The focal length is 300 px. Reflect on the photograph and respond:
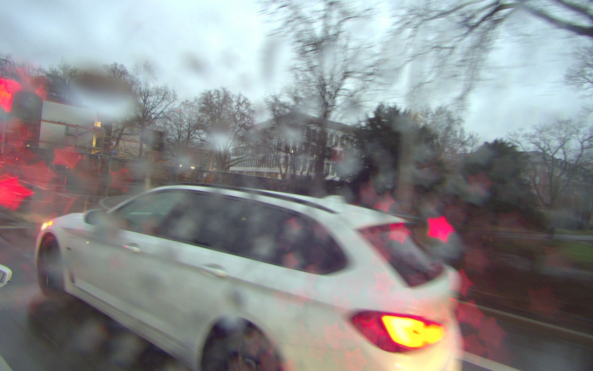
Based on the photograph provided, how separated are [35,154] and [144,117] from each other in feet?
51.7

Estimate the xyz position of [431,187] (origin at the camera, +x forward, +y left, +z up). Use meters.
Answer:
(24.64, -10.82, 0.52)

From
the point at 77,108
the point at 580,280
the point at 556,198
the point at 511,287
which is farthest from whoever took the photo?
the point at 556,198

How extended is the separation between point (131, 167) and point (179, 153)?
4071cm

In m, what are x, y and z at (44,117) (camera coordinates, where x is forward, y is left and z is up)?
(42.24, 35.07, 10.16)

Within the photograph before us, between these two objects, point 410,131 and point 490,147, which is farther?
point 490,147

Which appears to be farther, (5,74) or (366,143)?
(5,74)

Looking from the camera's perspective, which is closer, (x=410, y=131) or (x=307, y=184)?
(x=410, y=131)

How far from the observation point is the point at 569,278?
21.9 feet

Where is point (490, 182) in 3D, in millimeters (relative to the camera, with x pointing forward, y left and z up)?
(33864, -21440, 1169)

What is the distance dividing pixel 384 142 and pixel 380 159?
4.15ft

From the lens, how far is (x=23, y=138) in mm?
78467

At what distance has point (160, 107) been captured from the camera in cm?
5356

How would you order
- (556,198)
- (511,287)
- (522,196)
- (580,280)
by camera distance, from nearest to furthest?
(511,287) → (580,280) → (522,196) → (556,198)

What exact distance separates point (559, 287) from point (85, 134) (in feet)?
178

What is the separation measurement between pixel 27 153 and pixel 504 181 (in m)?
55.1

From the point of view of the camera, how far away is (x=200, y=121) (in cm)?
5785

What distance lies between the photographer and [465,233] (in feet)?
24.2

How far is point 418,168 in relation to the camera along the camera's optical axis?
2565 centimetres

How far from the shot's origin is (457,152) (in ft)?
122

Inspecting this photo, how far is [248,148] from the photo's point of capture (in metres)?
62.0

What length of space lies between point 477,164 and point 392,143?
19.9 meters

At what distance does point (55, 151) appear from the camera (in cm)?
3716
